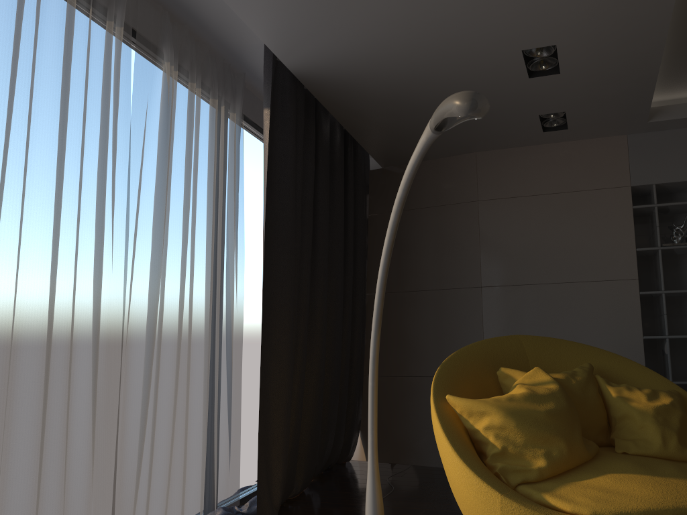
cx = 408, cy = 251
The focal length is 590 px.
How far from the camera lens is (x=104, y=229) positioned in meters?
2.46

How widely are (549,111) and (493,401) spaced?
225cm

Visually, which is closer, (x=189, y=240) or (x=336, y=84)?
(x=189, y=240)

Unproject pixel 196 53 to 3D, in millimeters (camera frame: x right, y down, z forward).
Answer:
(-1195, -1119, 3339)

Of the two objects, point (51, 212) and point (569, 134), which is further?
point (569, 134)

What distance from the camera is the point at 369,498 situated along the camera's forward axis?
2796mm

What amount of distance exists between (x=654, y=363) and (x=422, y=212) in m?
2.17

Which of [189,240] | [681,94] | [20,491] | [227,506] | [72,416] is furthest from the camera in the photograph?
[681,94]

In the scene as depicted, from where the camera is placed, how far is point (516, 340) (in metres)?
3.22

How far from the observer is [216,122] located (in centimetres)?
341

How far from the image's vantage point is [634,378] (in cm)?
317

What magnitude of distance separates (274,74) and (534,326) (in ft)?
8.47

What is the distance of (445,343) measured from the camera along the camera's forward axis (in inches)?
186

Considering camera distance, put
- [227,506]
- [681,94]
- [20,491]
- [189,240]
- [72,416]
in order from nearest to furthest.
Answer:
1. [20,491]
2. [72,416]
3. [189,240]
4. [227,506]
5. [681,94]

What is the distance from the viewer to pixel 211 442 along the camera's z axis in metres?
3.25

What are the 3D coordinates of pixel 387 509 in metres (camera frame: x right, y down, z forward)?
(-0.13, 1.52, 3.48)

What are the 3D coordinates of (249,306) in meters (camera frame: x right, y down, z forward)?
(-1.06, 0.37, 3.93)

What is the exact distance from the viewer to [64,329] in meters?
2.28

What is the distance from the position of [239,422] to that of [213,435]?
0.31 meters

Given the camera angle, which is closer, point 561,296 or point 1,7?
point 1,7

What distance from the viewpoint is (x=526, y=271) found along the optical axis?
4559mm

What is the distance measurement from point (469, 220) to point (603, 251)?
1.06 metres

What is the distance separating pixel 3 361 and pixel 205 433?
132cm
